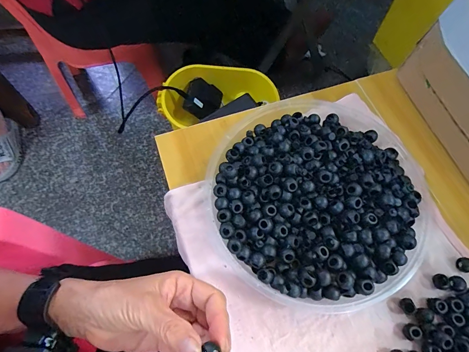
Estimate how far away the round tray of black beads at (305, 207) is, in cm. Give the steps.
Edge pixels: (214, 206), (428, 206)
Physical span ≈ 23.8 cm
Span in pixels = 428 - 214 = 214 px
Focal length ≈ 290 px
Distance from the camera = focal length · physical span / span in pixels = 290 · 23.8 / 214 = 32.3 cm
